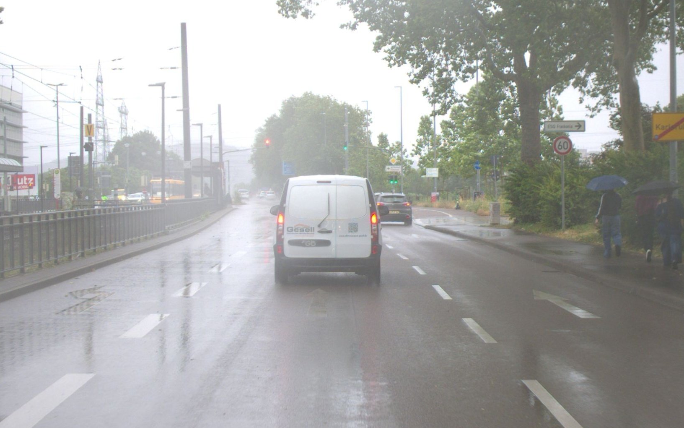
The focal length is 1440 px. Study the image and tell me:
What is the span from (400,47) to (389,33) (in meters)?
9.25

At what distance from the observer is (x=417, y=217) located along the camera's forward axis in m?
63.4

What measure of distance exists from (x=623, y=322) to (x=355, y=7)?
2310 centimetres

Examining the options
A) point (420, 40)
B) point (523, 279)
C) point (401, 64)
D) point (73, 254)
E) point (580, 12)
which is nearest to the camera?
point (523, 279)

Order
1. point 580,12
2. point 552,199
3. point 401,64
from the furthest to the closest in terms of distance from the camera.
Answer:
point 401,64 > point 552,199 > point 580,12

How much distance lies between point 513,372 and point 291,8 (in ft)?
142

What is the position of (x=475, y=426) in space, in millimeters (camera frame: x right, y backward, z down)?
(763, -8234, 1211)

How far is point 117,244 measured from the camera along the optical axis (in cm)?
3279

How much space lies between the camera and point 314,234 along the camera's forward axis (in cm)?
2240

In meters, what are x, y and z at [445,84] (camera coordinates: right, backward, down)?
(4.27, -59.24, -5.31)

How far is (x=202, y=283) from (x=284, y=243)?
1592 millimetres

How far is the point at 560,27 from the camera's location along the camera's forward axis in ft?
142

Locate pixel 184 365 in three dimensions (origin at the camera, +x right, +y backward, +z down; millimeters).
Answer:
(-1210, -11051, 1158)

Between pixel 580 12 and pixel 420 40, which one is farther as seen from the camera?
pixel 420 40

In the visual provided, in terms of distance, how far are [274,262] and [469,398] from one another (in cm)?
1306

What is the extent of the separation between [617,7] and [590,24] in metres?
3.06

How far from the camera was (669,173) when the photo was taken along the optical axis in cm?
3359

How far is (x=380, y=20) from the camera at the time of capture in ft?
160

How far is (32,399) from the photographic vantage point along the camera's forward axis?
9.20m

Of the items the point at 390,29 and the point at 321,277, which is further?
the point at 390,29

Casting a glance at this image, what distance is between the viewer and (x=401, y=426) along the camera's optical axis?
326 inches

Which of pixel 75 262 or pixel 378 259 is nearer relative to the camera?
pixel 378 259

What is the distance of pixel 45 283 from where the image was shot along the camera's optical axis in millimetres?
20867
